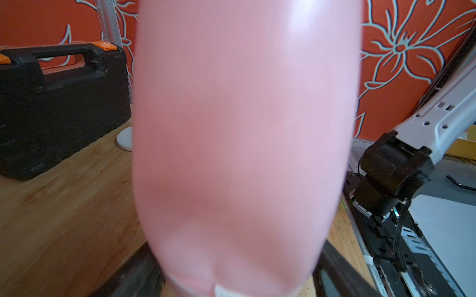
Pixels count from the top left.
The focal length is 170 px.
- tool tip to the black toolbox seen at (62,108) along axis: 0.24 m
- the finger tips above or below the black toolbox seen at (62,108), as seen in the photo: below
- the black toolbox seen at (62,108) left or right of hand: left
